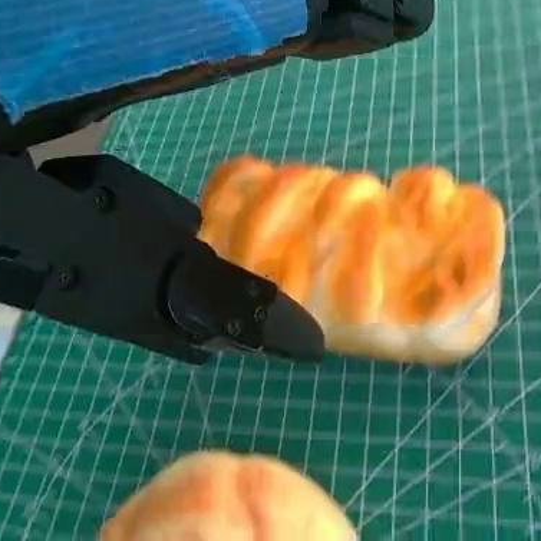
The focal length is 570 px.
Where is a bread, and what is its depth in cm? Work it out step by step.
Location: (395, 264)
Edge pixels: (345, 353), (355, 174)
Apparent span = √((355 - 345)² + (353 - 174)²) = 179 px
True span ≈ 6.1 cm
Distance from the camera = focal length × true span / apparent span = 570 × 6.1 / 179 = 19.4 cm
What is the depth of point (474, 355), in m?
0.194
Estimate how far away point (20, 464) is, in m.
0.211
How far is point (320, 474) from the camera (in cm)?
18.4
